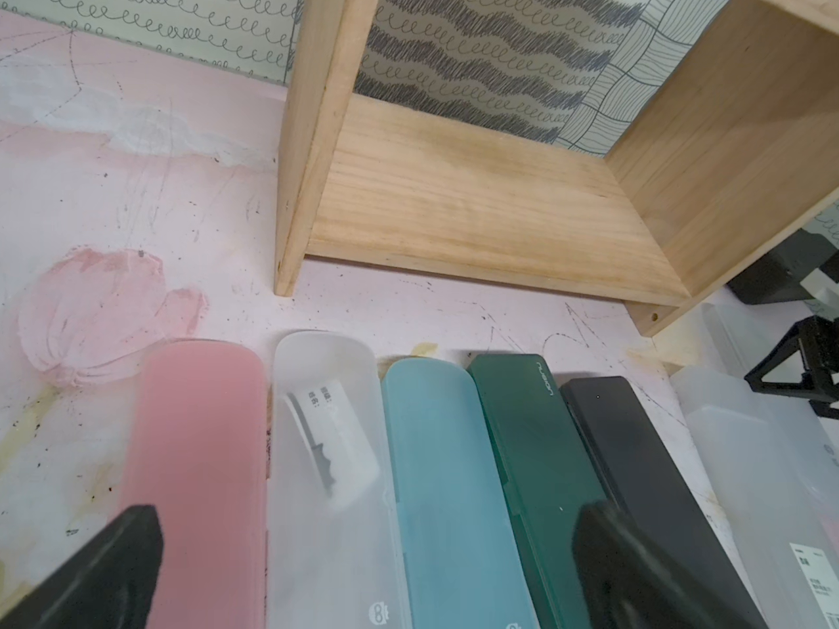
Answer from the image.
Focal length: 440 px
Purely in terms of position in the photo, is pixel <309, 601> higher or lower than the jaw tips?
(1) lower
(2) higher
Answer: (1)
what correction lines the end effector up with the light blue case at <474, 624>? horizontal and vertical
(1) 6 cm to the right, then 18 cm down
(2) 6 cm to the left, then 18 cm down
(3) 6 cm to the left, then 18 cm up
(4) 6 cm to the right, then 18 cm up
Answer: (1)
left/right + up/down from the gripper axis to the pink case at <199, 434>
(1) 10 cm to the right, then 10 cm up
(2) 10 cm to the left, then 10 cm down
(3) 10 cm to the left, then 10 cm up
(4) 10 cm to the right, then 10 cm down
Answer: (2)
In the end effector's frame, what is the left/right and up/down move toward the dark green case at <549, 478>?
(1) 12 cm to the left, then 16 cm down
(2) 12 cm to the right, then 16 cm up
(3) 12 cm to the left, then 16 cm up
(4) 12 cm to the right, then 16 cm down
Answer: (4)
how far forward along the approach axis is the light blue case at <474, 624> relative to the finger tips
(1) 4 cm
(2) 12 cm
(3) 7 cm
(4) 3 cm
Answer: (3)
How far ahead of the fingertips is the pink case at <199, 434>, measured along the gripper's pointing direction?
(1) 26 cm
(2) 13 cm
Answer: (2)
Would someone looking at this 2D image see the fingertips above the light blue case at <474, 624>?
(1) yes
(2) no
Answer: (1)
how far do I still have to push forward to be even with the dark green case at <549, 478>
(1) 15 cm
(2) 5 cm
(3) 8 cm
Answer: (1)
